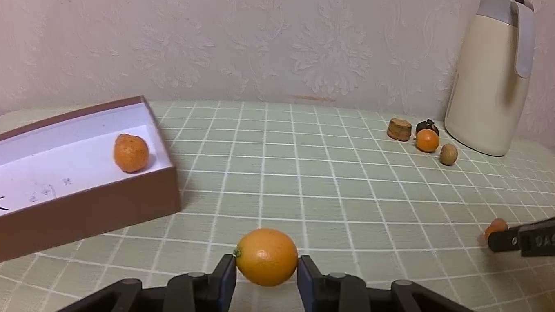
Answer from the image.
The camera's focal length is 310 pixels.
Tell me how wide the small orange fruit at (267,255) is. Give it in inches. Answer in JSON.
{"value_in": 1.2}
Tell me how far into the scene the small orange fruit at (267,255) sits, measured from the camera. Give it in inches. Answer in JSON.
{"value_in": 5.7}
